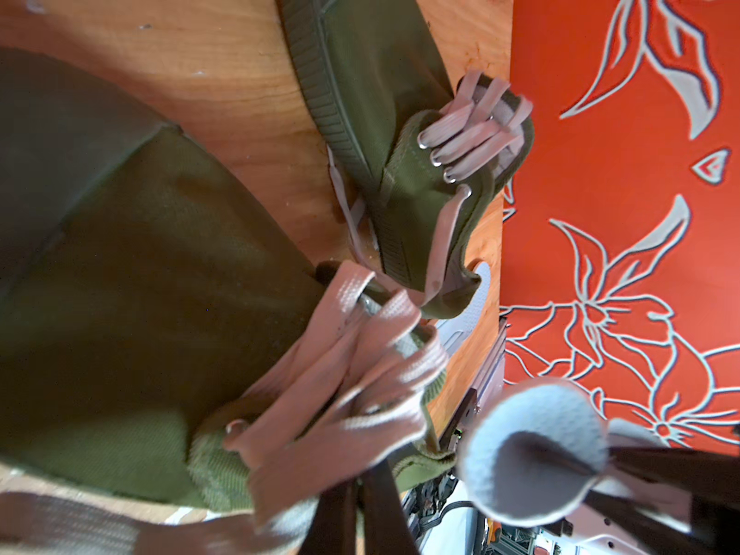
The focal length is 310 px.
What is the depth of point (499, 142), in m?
0.165
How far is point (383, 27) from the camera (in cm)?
16.1
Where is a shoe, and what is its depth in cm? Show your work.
Location: (429, 151)
Opposite edges: (343, 168), (518, 97)
Size in the image = √((518 − 343)² + (168 − 97)²) = 189 px
True size ≈ 10.8 cm
Depth = focal length × true size ÷ size in the image = 310 × 10.8 ÷ 189 = 17.7 cm
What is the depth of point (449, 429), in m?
0.464
